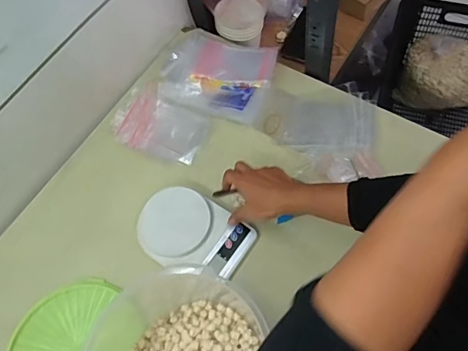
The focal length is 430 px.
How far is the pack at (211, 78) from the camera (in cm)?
84.0
